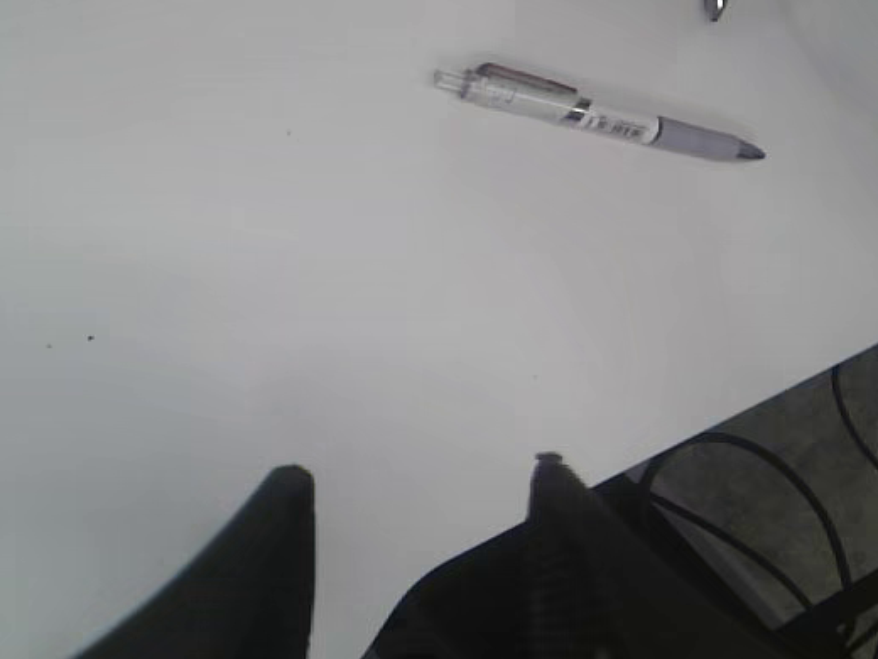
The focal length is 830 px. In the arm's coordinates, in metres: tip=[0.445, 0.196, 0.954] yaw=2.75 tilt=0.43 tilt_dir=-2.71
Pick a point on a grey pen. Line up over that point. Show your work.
Grey pen: at (492, 85)
Spot straight below the gripper: (260, 365)
Error right in the image ≈ 0.086 m
Error up in the image ≈ 0.104 m
Image right, in the arm's axes = (cos(yaw), sin(yaw)) = (cos(2.75), sin(2.75)) = (-0.924, 0.382)
Image up, in the arm's axes = (-sin(yaw), cos(yaw)) = (-0.382, -0.924)
Move = error right * image right + error up * image up = 0.086 * (-0.924, 0.382) + 0.104 * (-0.382, -0.924) = (-0.119, -0.063) m
New position = tip + move = (0.445, 0.196) + (-0.119, -0.063) = (0.326, 0.133) m
Length of the move = sqrt((-0.119)^2 + (-0.063)^2) = 0.135 m
Lined up before the move (within 0.02 m)? 0.135 >= 0.02, so no
